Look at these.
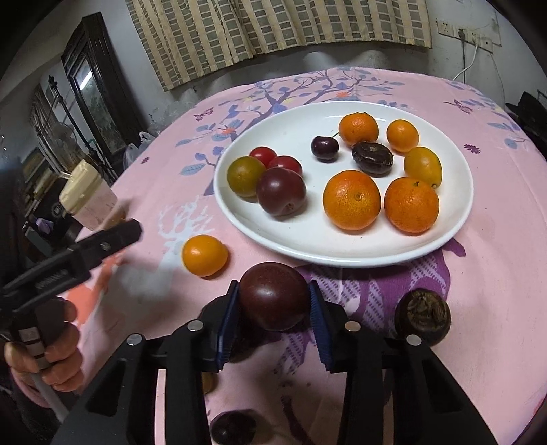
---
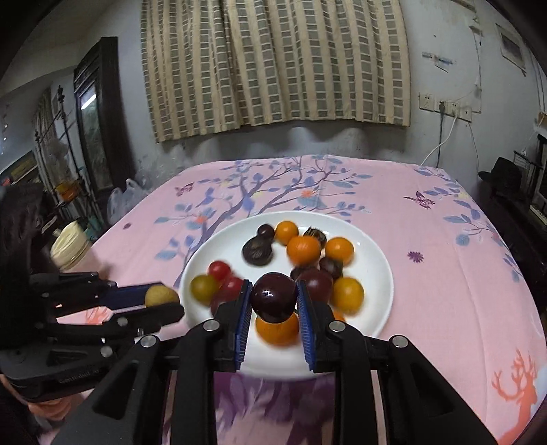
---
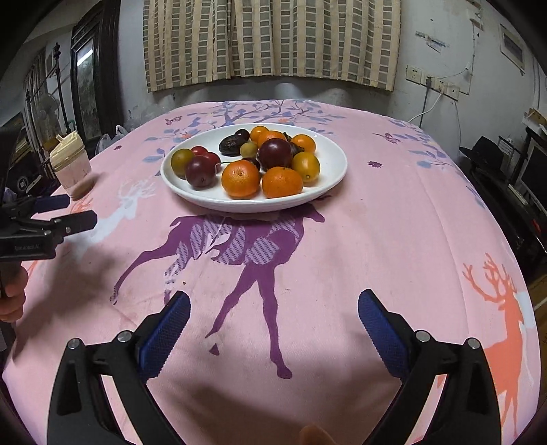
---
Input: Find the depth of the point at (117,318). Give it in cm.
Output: 13.2 cm.
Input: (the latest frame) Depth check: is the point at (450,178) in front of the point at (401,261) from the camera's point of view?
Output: Nope.
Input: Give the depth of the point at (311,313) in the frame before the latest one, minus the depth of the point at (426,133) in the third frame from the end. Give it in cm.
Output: -8.8 cm.
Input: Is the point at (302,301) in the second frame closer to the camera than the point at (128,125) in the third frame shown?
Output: Yep.
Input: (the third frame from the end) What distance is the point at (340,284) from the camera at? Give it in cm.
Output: 13.4 cm.
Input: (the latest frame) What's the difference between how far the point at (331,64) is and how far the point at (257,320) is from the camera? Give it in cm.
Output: 60.2 cm.
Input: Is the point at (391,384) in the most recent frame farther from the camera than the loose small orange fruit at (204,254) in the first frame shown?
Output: Nope.
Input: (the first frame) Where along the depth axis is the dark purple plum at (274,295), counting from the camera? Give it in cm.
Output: 10.4 cm.
